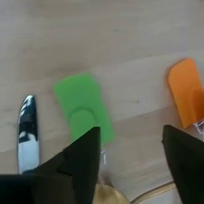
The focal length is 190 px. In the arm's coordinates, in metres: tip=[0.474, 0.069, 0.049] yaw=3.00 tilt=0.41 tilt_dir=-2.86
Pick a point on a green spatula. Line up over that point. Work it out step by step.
Green spatula: at (82, 106)
Spot straight below the gripper: (104, 113)
Gap right in the picture ≈ -0.016 m
Gap up in the picture ≈ 0.006 m
Picture right, in the arm's axes = (cos(yaw), sin(yaw)) = (cos(3.00), sin(3.00)) = (-0.990, 0.141)
Picture up, in the arm's axes = (-sin(yaw), cos(yaw)) = (-0.141, -0.990)
Move = gap right · picture right + gap up · picture up = -0.016 · (-0.990, 0.141) + 0.006 · (-0.141, -0.990) = (0.015, -0.008) m
Target = tip + move = (0.474, 0.069) + (0.015, -0.008) = (0.489, 0.061) m
Length of the move = √(0.015² + (-0.008)²) = 0.017 m
Lined up before the move (within 0.02 m)? 0.017 < 0.02, so yes
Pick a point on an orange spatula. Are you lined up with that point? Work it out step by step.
Orange spatula: at (188, 100)
Spot straight below the gripper: (104, 113)
Gap right in the picture ≈ 0.080 m
Gap up in the picture ≈ 0.005 m
Picture right, in the arm's axes = (cos(yaw), sin(yaw)) = (cos(3.00), sin(3.00)) = (-0.990, 0.141)
Picture up, in the arm's axes = (-sin(yaw), cos(yaw)) = (-0.141, -0.990)
Move = gap right · picture right + gap up · picture up = 0.080 · (-0.990, 0.141) + 0.005 · (-0.141, -0.990) = (-0.080, 0.006) m
Target = tip + move = (0.474, 0.069) + (-0.080, 0.006) = (0.394, 0.075) m
Length of the move = √((-0.080)² + 0.006²) = 0.080 m
Lined up (within 0.02 m)? 0.080 ≥ 0.02, so no
